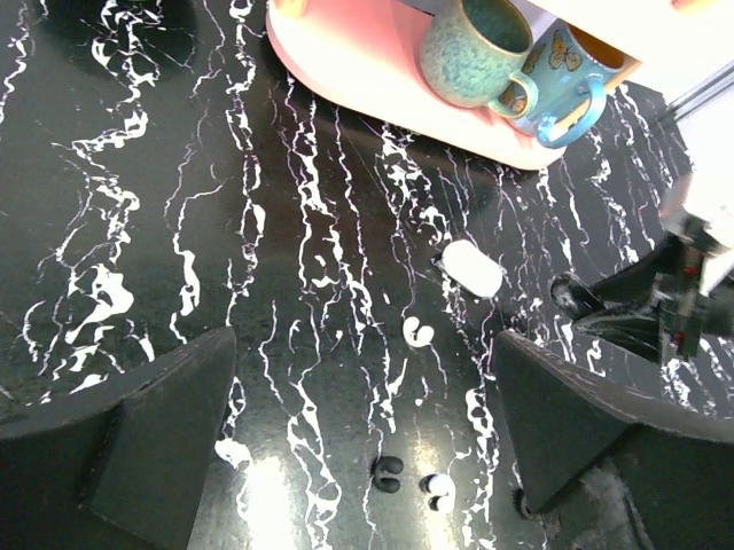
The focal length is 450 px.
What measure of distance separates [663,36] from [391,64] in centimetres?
25.7

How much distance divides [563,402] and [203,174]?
35.5 centimetres

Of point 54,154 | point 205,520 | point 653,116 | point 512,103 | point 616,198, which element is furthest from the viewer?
point 653,116

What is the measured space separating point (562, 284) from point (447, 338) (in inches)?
4.73

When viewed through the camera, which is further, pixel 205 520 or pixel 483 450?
pixel 483 450

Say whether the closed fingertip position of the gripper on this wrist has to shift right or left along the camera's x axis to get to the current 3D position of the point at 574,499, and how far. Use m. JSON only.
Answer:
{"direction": "right", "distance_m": 0.045}

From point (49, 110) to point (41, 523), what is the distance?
38.3 cm

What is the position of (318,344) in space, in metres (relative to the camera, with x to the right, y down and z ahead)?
(-0.041, 0.053, 0.367)

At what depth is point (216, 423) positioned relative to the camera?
0.131 m

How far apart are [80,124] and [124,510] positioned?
365mm

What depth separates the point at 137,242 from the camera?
33.6 cm

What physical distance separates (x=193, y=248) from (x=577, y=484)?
325 mm

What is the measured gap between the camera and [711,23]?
0.449 meters

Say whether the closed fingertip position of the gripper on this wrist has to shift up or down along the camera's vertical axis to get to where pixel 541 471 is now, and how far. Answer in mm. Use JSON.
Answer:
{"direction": "down", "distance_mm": 28}

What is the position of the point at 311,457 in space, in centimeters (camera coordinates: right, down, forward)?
(-4.3, 13.3, 33.2)

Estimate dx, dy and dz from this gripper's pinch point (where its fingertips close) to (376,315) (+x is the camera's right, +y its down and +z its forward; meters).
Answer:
(0.009, 0.013, 0.250)

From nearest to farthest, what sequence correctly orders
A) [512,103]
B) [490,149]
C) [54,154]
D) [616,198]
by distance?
[54,154], [512,103], [490,149], [616,198]

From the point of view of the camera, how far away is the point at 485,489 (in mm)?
382

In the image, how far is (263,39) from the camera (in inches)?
18.16

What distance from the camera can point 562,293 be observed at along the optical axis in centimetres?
41.8

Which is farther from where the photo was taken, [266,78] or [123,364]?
[266,78]

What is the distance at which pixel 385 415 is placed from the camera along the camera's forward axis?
0.369 metres

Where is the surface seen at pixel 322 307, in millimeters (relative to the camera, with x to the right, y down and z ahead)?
(-39, 24, 380)

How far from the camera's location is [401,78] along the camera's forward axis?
48.4 centimetres

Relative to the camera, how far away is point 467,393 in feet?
1.342

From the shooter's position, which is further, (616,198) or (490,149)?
(616,198)

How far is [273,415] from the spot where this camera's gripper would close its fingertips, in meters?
0.212
